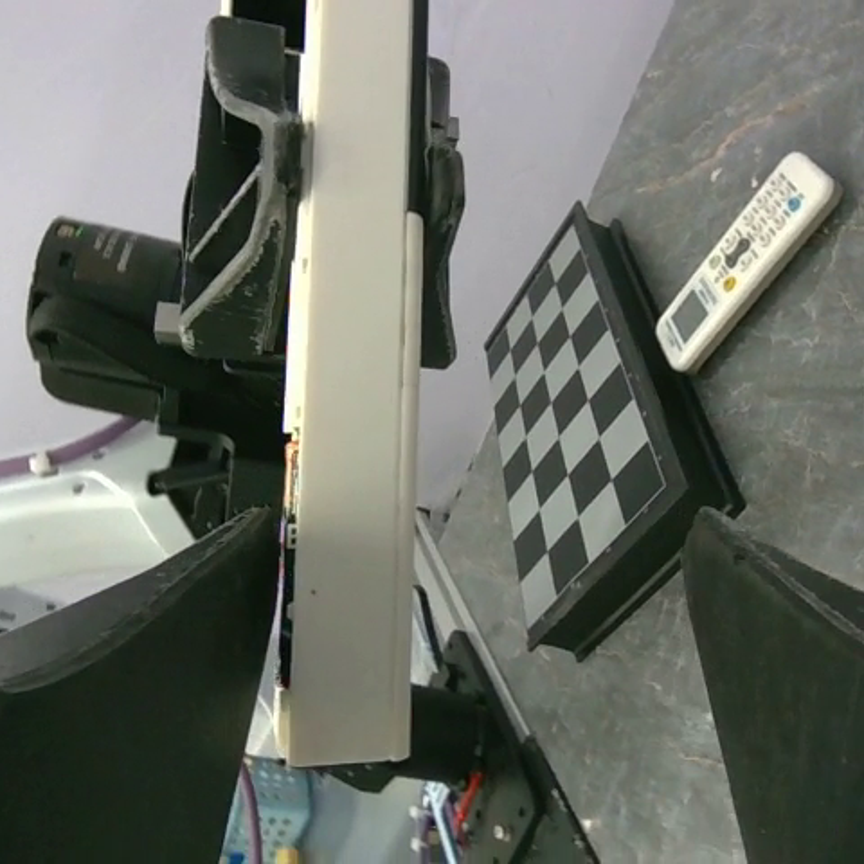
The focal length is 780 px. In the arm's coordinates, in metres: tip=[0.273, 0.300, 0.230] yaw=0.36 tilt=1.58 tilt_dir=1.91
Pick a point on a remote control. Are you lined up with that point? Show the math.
Remote control: at (798, 197)
Spot straight below the gripper: (481, 521)
Gap right in the picture: about -0.004 m
Gap up in the picture: about 0.272 m
Picture right, in the arm's axes = (cos(yaw), sin(yaw)) = (cos(0.36), sin(0.36)) = (0.936, 0.352)
Picture up, in the arm's axes = (-sin(yaw), cos(yaw)) = (-0.352, 0.936)
Move = gap right * picture right + gap up * picture up = -0.004 * (0.936, 0.352) + 0.272 * (-0.352, 0.936) = (-0.099, 0.253) m
New position = tip + move = (0.273, 0.300) + (-0.099, 0.253) = (0.174, 0.553) m
Length of the move = sqrt((-0.099)^2 + 0.253^2) = 0.272 m
Lined up (within 0.02 m)? 0.272 >= 0.02, so no
